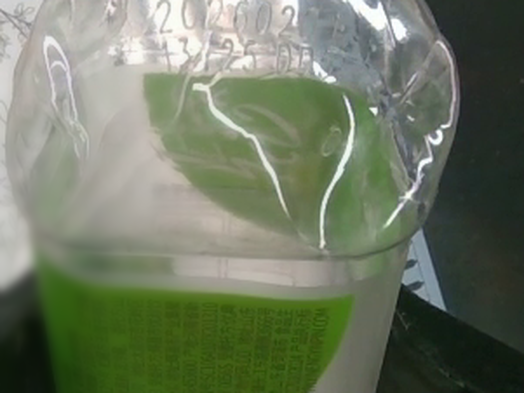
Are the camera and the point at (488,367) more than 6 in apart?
no
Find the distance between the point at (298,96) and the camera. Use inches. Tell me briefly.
Estimated at 3.1 in.
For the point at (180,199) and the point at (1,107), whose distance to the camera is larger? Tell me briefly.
The point at (1,107).
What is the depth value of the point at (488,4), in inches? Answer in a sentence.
The point at (488,4) sits about 15.7 in away.
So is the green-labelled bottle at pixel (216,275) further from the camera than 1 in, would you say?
yes
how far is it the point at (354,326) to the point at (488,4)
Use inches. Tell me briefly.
Around 14.1 in, point to point.
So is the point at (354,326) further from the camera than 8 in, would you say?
no
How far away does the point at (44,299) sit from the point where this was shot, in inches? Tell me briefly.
Close to 3.5 in.
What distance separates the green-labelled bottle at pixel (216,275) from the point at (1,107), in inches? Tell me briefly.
approx 10.3 in
